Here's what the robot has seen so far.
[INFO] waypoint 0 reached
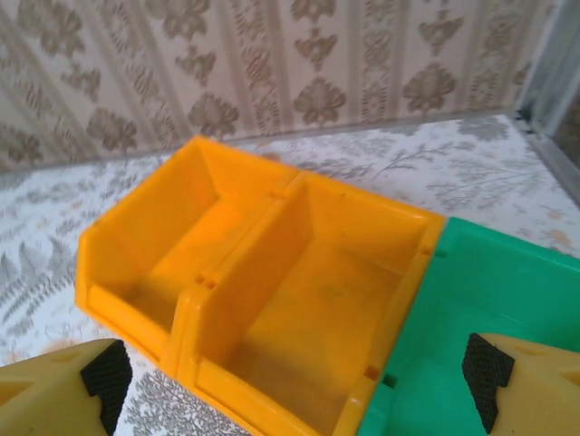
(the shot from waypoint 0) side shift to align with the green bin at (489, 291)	Right 15 cm.
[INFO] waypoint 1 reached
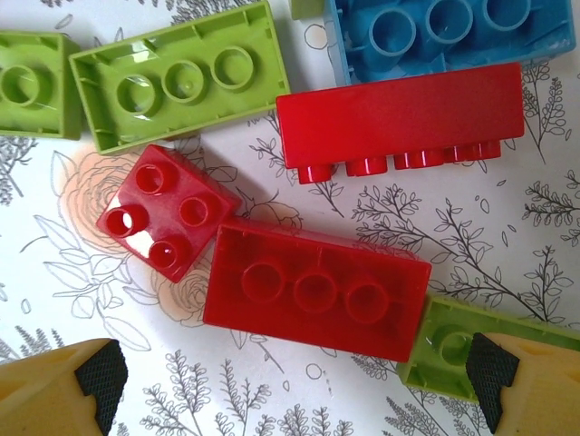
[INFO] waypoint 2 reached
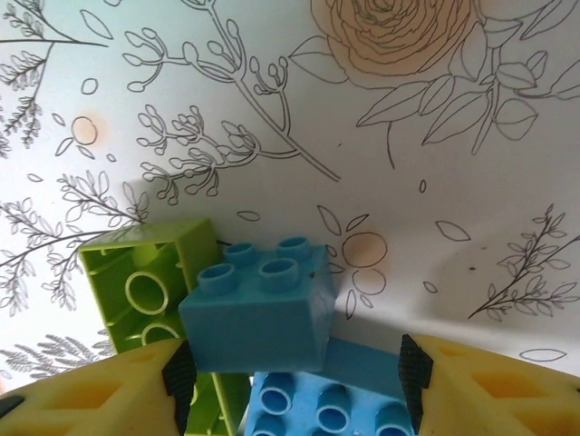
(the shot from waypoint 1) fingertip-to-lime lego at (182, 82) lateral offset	Left 4 cm.
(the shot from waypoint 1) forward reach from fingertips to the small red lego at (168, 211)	3 cm.
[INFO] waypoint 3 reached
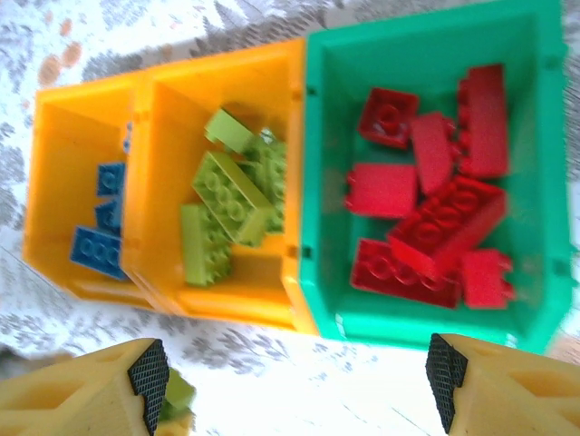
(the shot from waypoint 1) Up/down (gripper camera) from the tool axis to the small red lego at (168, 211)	Up.
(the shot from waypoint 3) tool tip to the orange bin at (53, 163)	30 cm.
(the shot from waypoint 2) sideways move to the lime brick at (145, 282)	Left 4 cm.
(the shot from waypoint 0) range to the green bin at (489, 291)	26 cm.
